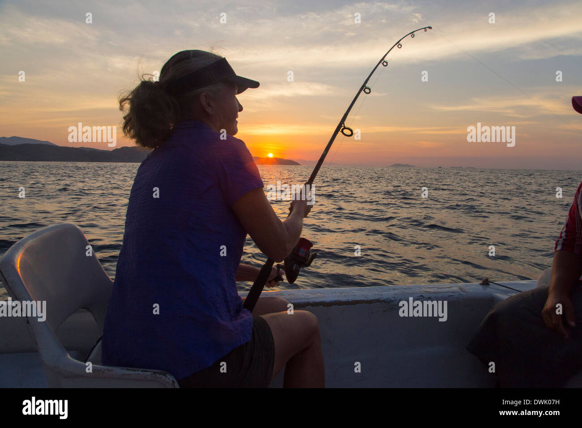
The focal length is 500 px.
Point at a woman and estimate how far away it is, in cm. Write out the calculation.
Position in the image: (203, 241)
Endpoints: (174, 54), (221, 385)
Size in the image = √((221 − 174)² + (385 − 54)²) = 334 px
Physical size ≈ 76.5 cm
Distance = focal length × physical size / size in the image = 500 × 76.5 / 334 = 114.5 cm
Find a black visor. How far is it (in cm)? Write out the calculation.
Position in the image: (210, 78)
Endpoints: (166, 87), (255, 80)
Size in the image = √((255 − 166)² + (87 − 80)²) = 89 px
Physical size ≈ 22.5 cm
Distance = focal length × physical size / size in the image = 500 × 22.5 / 89 = 126.4 cm
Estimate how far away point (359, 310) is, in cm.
175.4
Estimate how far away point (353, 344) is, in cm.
177.4
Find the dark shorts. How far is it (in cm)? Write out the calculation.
Position in the image: (240, 364)
Endpoints: (180, 387), (273, 344)
Size in the image = √((273 − 180)² + (387 − 344)²) = 102 px
Physical size ≈ 23.8 cm
Distance = focal length × physical size / size in the image = 500 × 23.8 / 102 = 116.7 cm
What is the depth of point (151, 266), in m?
1.081
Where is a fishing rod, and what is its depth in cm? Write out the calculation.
Position in the image: (303, 245)
Endpoints: (252, 310), (419, 28)
Size in the image = √((419 − 252)² + (310 − 28)²) = 328 px
Physical size ≈ 108.6 cm
Distance = focal length × physical size / size in the image = 500 × 108.6 / 328 = 165.5 cm
